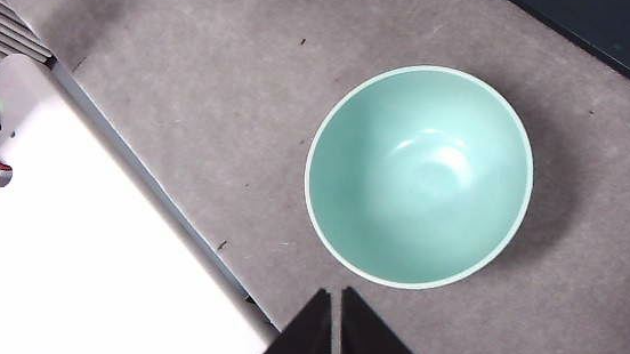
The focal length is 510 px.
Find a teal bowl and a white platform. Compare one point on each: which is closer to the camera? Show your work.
Teal bowl: at (418, 176), depth ≈ 32.1 cm
White platform: at (74, 288), depth ≈ 39.2 cm
Compare the depths: 32.1 < 39.2
Closer to the camera: teal bowl
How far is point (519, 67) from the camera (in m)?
0.320
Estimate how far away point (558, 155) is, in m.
0.301
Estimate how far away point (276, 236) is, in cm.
34.9
